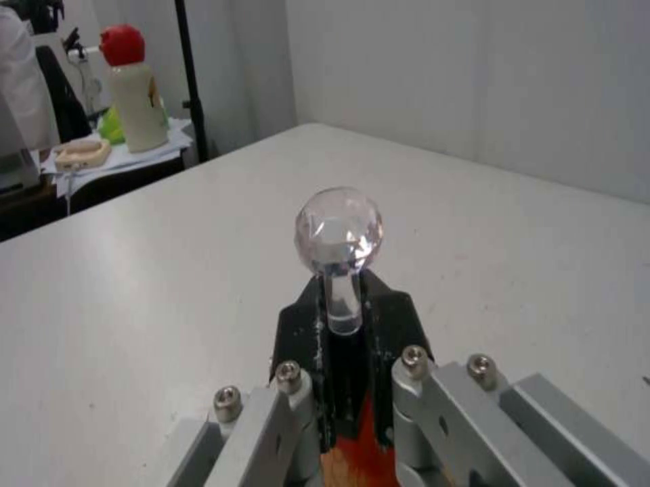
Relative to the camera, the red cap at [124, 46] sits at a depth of 0.673 m.
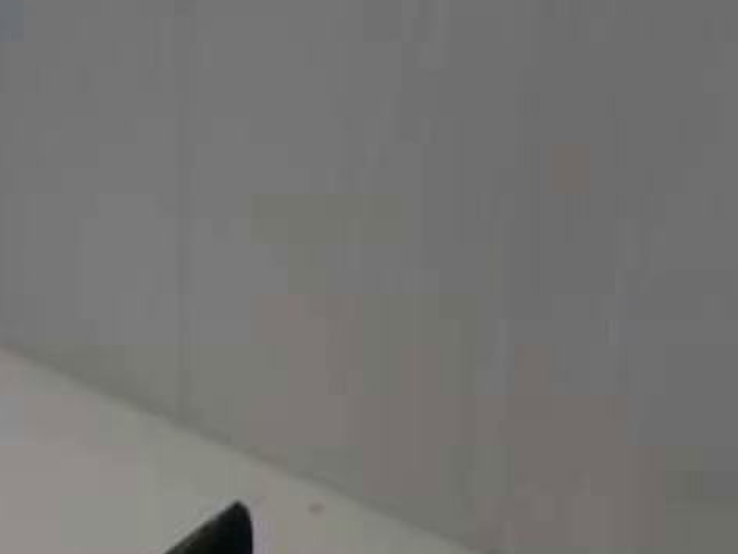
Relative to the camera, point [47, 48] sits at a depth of 0.710 m.
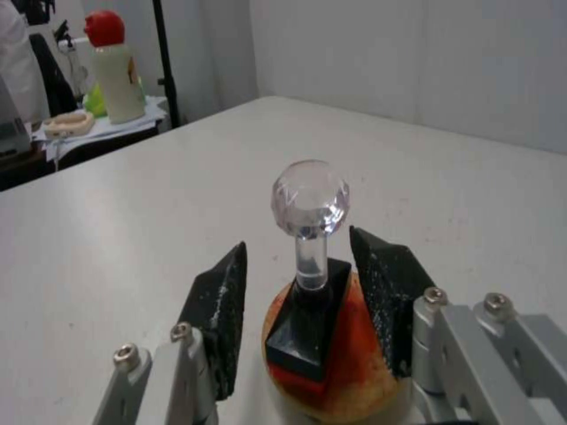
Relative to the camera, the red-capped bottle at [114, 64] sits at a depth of 0.693 m.
